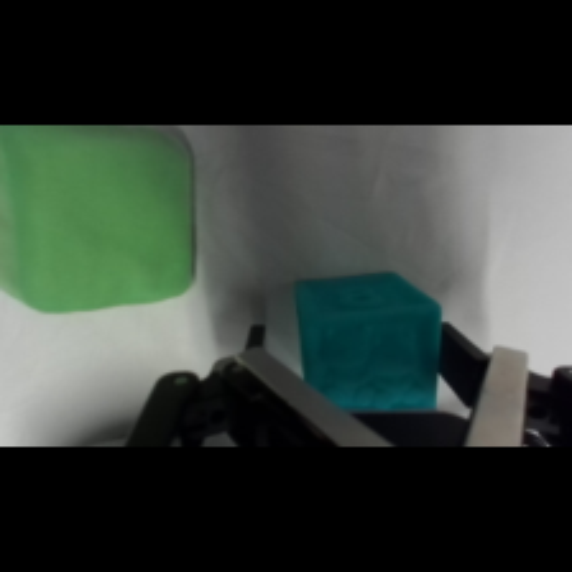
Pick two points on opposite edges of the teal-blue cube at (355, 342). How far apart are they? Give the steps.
Real size ≈ 5.6 cm
Opposite edges: (302, 342), (440, 342)
Size in the image = 440 - 302 = 138 px
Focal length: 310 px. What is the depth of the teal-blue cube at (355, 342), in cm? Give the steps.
Distance = focal length × real size / size in the image = 310 × 5.6 / 138 = 12.6 cm
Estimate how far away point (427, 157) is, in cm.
14.6
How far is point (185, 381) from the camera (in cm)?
10.1
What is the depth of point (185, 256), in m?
0.140
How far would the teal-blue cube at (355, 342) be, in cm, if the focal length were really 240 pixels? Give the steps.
Distance = focal length × real size / size in the image = 240 × 5.6 / 138 = 9.7 cm
